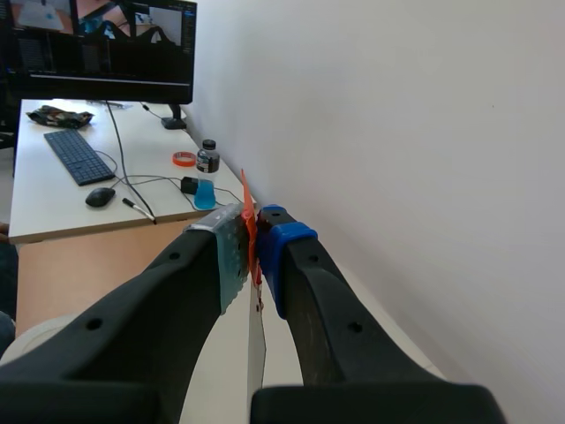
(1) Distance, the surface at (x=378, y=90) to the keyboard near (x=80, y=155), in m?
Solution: 1.034 meters
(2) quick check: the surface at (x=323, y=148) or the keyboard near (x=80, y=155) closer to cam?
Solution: the surface at (x=323, y=148)
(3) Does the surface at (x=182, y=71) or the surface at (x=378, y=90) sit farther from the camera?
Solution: the surface at (x=182, y=71)
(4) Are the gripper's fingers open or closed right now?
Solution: Closed, or very nearly so
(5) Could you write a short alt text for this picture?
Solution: A black two-fingered gripper with teal and blue tips pinches something thin and reddish-orange in front of a white desk with a computer setup.
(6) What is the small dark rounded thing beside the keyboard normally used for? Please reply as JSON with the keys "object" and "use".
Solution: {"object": "computer mouse", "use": "moving the pointer and clicking on a computer screen"}
